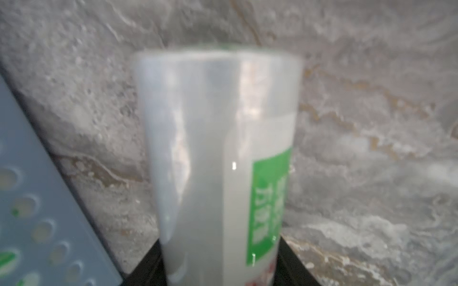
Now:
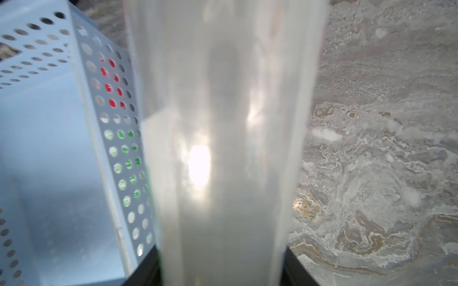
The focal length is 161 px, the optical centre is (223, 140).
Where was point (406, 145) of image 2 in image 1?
out of view
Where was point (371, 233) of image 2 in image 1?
out of view
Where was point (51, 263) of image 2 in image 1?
out of view
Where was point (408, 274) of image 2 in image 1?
out of view
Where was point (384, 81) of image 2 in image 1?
out of view
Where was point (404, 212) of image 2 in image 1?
out of view
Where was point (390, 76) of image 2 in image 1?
out of view
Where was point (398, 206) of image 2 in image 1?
out of view
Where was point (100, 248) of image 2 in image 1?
out of view
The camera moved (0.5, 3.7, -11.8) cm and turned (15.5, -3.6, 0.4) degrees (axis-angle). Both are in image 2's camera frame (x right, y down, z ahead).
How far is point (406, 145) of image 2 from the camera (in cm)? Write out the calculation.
Same point in image 1: out of view, so can't triangulate
Depth ≈ 17.7 cm
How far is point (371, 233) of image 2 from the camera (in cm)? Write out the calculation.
Same point in image 1: out of view, so can't triangulate
Depth ≈ 18.7 cm
